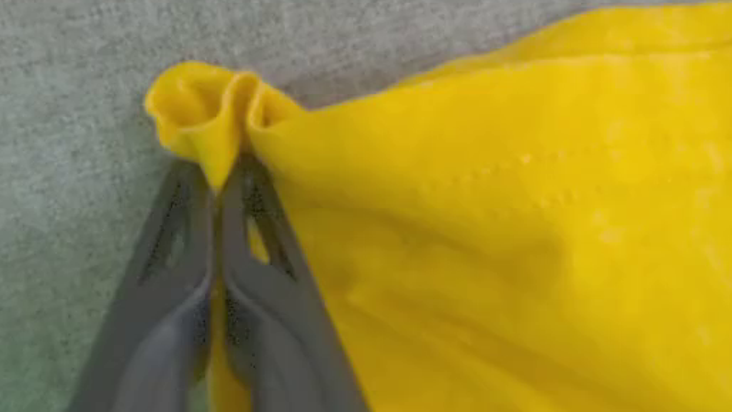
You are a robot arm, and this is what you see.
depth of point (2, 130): 0.086 m
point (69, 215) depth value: 0.090 m
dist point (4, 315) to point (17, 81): 0.032 m
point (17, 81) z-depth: 0.087 m
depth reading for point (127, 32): 0.091 m
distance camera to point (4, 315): 0.088 m
